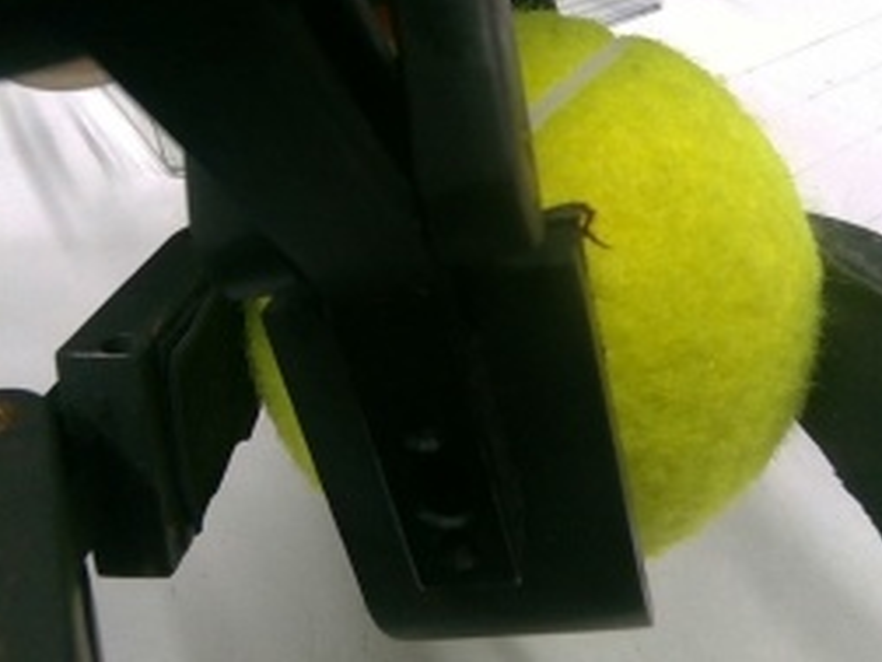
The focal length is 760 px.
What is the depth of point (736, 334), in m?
0.06
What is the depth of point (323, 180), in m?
0.04
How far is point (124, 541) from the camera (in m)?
0.08
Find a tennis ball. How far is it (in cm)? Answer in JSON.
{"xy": [656, 155], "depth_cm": 6.4}
